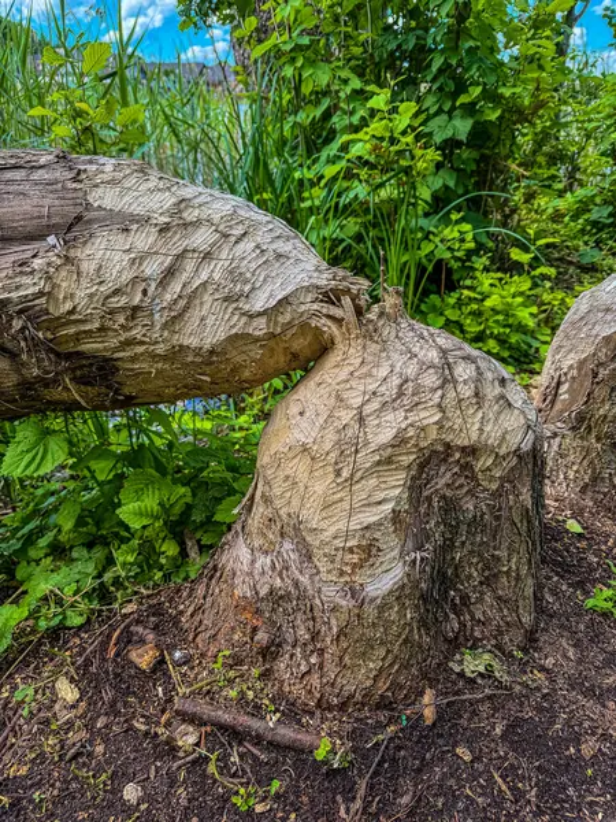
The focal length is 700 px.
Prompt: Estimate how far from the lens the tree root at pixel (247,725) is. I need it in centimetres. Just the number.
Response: 92.4

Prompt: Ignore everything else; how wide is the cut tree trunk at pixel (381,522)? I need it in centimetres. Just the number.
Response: 42.1

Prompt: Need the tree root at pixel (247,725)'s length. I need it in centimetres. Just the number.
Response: 19.6

